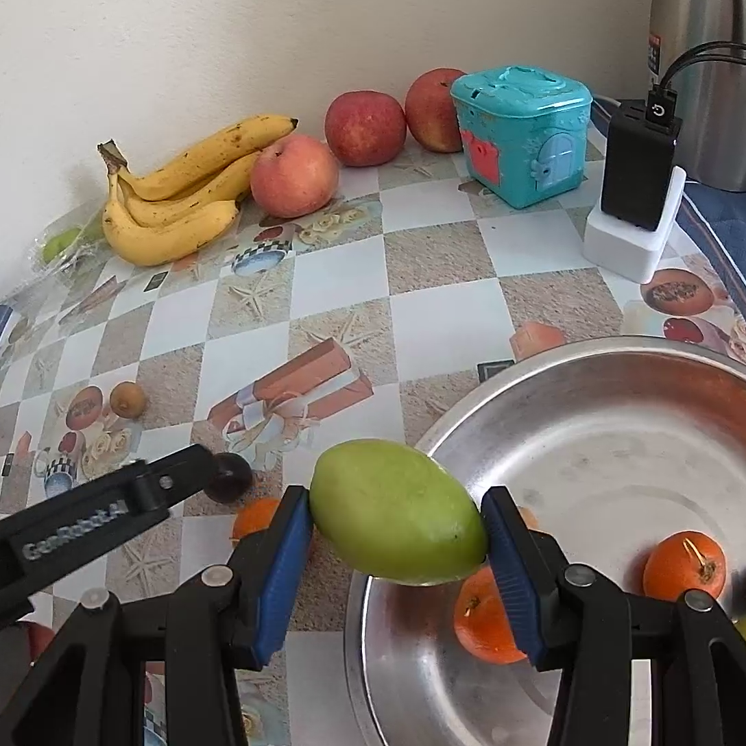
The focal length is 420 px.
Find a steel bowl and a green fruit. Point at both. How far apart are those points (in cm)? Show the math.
Steel bowl: pixel (635, 383), depth ≈ 17.2 cm
Green fruit: pixel (399, 511), depth ≈ 10.0 cm
Offset in the image plane ≈ 11.5 cm
Depth offset = 17.2 - 10.0 = 7.2 cm
Total distance = √(offset in the image plane² + depth offset²) = √(11.5² + 7.2²) = 13.6 cm
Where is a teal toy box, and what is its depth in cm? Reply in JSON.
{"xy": [521, 133], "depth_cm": 21.4}
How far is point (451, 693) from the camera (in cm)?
14.2
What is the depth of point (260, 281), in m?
0.289
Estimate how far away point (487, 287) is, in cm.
24.0
